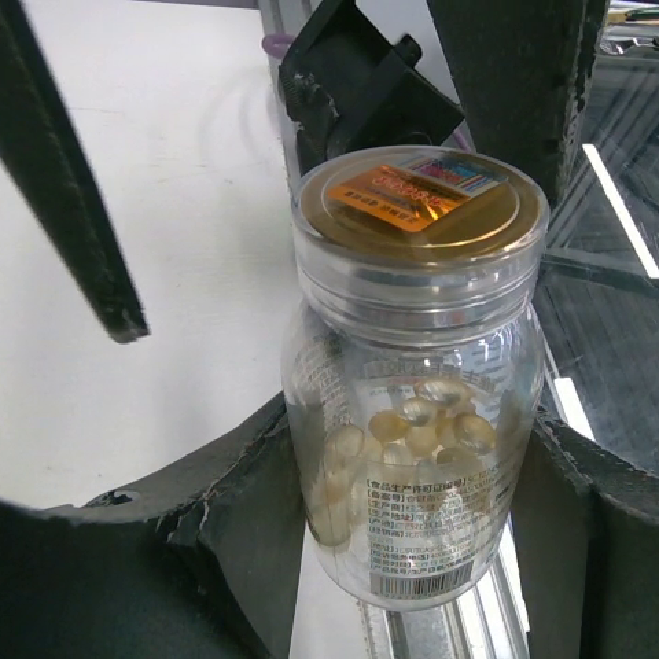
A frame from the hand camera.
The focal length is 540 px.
How wide does the bottle near <415, 346> measure?
48 millimeters
